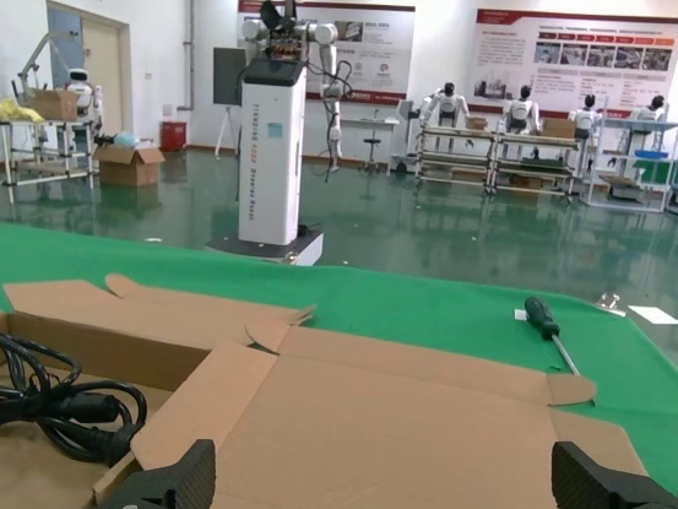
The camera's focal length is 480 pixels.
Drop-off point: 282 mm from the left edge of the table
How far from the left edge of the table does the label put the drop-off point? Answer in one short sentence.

The label puts it 282 mm from the left edge.

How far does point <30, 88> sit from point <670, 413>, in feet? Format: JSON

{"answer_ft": 19.1}

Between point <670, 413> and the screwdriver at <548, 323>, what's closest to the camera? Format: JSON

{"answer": "point <670, 413>"}

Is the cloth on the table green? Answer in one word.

Yes

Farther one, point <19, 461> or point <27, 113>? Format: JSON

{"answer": "point <27, 113>"}

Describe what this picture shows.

An open cardboard box with black cables in it lies on a covered table beside a screwdriver, with a tall white robot and several humanoid robots in the room behind.

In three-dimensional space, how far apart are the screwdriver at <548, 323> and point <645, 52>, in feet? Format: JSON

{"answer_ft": 21.9}

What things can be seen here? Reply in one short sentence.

There are cardboard boxes, black cables, a screwdriver, a green cloth, robots, metal racks and wall posters.

